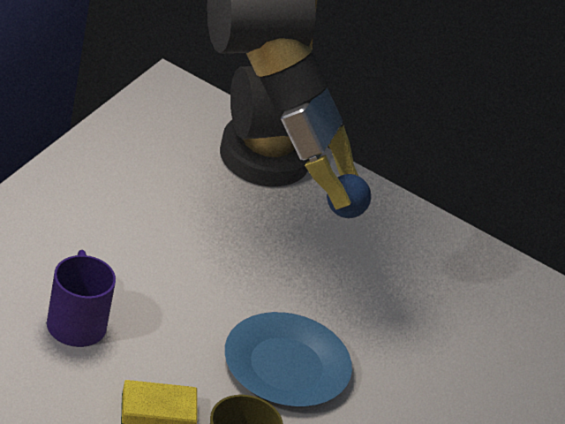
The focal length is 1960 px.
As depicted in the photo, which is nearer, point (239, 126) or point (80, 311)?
point (80, 311)

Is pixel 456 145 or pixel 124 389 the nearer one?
pixel 124 389

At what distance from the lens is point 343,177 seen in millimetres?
2487

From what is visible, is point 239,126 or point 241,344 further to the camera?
point 239,126

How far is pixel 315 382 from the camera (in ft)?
8.151

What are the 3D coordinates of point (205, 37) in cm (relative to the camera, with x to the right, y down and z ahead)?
(-16.6, -37.5, 420.8)

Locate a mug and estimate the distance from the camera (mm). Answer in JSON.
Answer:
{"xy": [80, 300], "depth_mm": 2405}

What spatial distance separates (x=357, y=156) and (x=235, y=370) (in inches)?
62.43

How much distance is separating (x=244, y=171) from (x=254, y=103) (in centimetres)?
11.7

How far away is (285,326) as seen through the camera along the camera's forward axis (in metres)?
2.542

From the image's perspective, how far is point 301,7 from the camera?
239.5cm

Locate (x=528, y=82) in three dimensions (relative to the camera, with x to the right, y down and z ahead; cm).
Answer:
(54.1, -28.5, 431.2)

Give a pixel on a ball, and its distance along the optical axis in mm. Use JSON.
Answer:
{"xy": [355, 196], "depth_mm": 2472}

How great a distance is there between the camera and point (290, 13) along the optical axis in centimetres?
239.0

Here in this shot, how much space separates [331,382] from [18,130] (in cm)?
76.0

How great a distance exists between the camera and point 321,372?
2.501 m

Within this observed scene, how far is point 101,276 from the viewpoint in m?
2.468

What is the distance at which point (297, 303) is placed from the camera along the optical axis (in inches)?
102.14

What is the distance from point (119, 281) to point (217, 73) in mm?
1607
